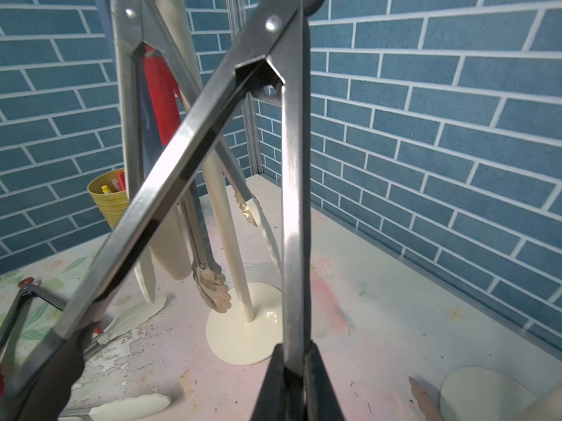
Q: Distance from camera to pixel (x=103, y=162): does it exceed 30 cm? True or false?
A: true
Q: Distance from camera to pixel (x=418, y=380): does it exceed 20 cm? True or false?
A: true
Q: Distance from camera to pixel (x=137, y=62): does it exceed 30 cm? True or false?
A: false
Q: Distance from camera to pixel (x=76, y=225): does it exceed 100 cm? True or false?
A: false
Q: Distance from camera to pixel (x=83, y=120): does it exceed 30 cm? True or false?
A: true
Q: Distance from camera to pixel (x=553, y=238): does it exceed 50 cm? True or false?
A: false
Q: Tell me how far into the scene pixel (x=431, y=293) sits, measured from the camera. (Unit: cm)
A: 42.0 cm
